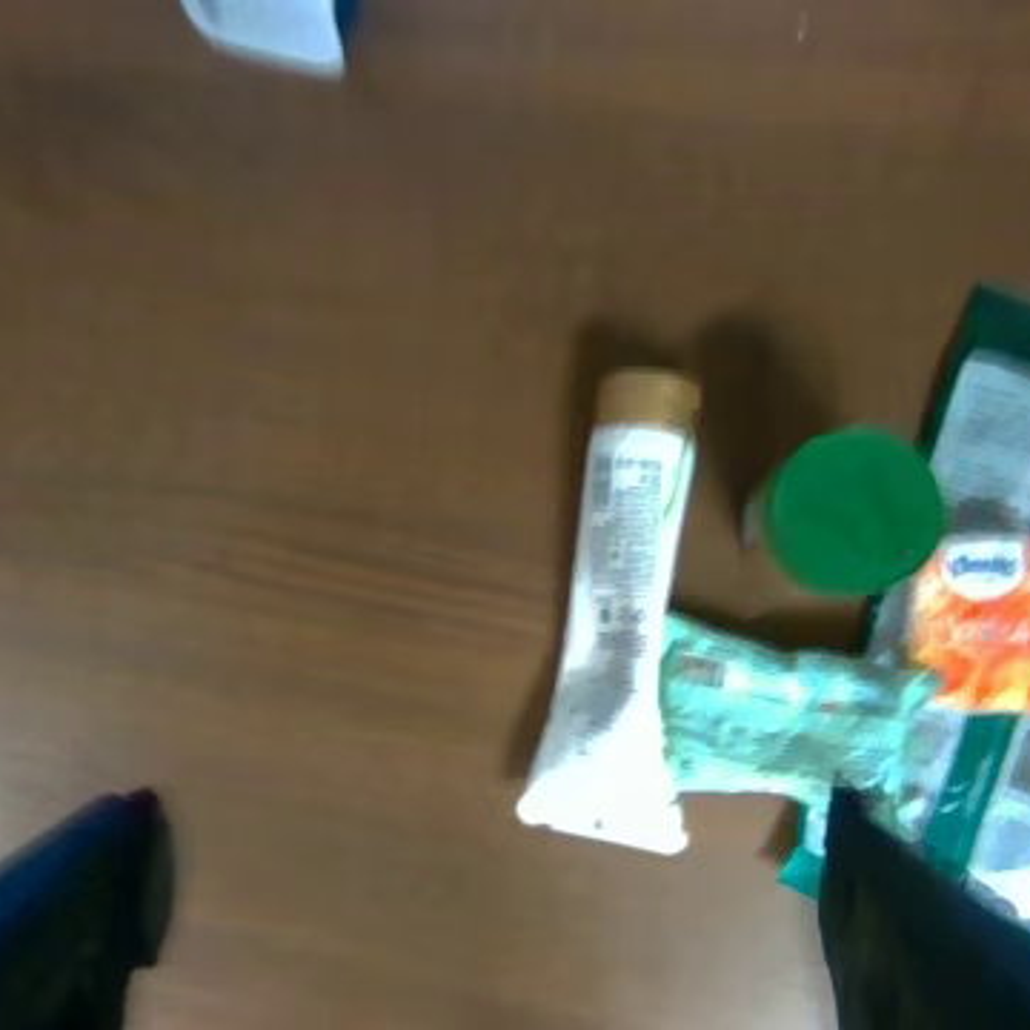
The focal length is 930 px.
1. Which half of the photo should I crop off to remove the small orange packet at pixel (982,582), left or right?
right
2. If the small orange packet at pixel (982,582) were slid sideways to the farther side edge of the photo, which edge would it reach, left or right?
left
3. After a pan to centre the green-lidded jar that goes twice as far as needed, on which side of centre does the green-lidded jar end up, left or right?
left
